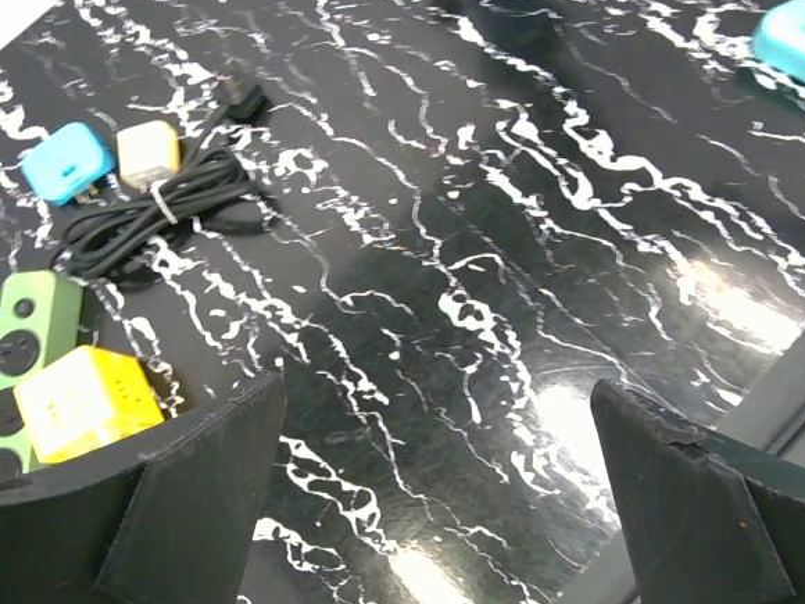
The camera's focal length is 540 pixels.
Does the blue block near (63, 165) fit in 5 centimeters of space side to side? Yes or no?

No.

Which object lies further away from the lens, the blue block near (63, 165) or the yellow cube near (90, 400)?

The blue block.

